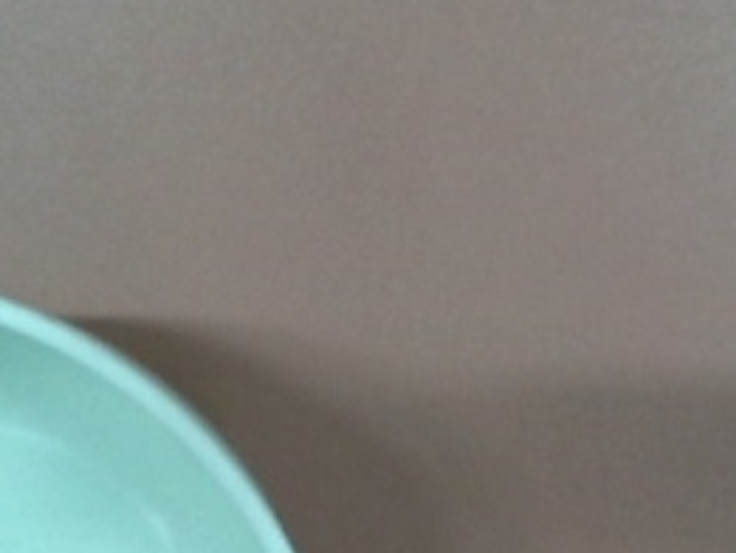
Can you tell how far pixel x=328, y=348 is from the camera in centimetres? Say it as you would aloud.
twenty centimetres
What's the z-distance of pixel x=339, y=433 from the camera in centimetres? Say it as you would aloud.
twenty centimetres
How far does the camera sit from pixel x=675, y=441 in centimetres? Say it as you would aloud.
twenty centimetres
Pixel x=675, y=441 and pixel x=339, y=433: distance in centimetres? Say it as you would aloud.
six centimetres
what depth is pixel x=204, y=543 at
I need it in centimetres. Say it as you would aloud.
nineteen centimetres
